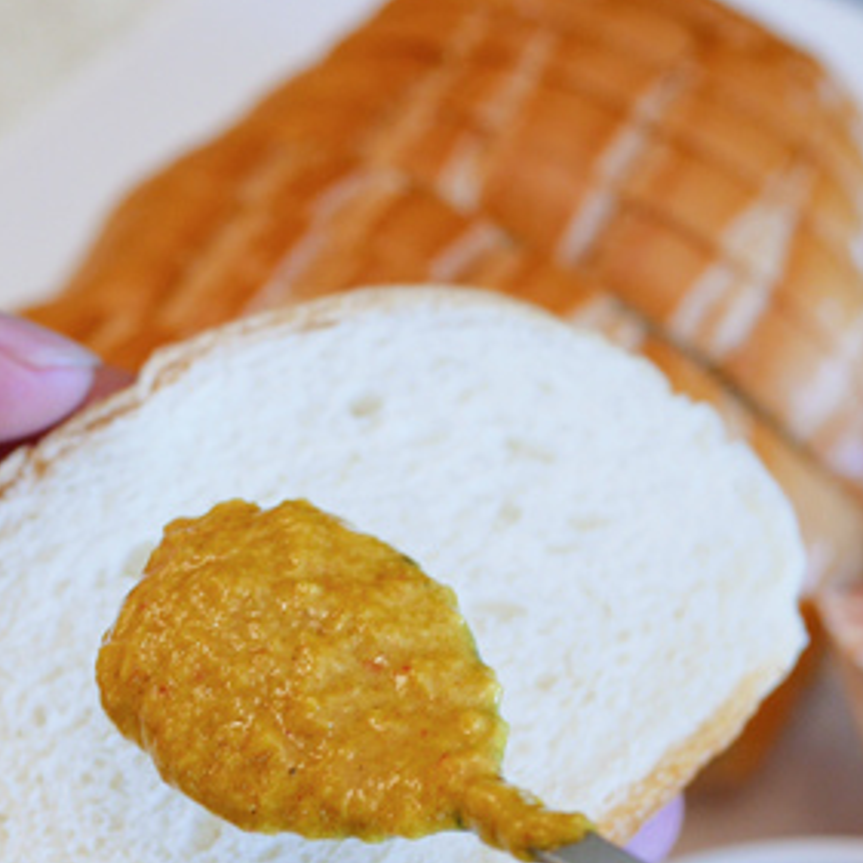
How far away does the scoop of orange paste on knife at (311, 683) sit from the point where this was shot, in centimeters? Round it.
17 cm.
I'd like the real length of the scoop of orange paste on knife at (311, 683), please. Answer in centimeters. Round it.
4 cm.
